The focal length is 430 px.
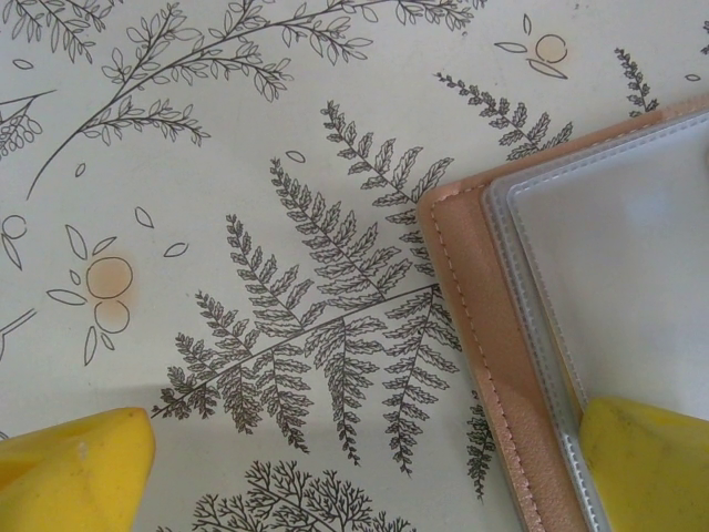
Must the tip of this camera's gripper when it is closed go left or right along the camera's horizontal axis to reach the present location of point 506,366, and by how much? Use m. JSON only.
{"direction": "right", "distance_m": 0.033}

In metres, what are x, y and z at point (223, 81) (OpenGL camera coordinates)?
(-0.035, 0.048, -0.111)

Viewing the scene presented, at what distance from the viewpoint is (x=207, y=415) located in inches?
4.29

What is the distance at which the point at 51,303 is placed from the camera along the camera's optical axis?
0.113 meters

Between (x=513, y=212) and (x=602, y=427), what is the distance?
4.9cm

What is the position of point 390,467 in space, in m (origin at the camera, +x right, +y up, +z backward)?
(0.008, -0.049, -0.105)

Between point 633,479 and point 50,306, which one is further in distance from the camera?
point 50,306

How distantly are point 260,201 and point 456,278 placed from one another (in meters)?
0.052

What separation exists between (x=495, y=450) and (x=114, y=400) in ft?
0.318

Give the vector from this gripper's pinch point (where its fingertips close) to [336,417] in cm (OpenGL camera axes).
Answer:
(-0.7, -0.3, -1.3)

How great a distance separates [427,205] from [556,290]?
0.036m

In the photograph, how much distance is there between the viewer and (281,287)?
0.355 feet

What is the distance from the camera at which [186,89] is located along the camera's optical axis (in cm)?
11.2

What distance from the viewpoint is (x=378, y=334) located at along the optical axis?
0.106 m

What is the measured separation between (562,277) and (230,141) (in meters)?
0.088

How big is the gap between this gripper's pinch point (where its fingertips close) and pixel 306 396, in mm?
20

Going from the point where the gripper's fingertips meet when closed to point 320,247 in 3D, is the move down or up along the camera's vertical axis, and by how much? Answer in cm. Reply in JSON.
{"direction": "up", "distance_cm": 3.9}

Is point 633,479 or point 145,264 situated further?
point 145,264

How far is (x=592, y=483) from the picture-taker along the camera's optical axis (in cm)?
9.9

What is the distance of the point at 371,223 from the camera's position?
10.7cm

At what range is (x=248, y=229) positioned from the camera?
0.109m

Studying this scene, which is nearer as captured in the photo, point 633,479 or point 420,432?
point 633,479

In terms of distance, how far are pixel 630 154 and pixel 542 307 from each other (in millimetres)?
41

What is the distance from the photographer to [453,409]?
0.341 ft

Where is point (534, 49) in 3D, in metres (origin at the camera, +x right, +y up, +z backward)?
(0.043, 0.053, -0.105)
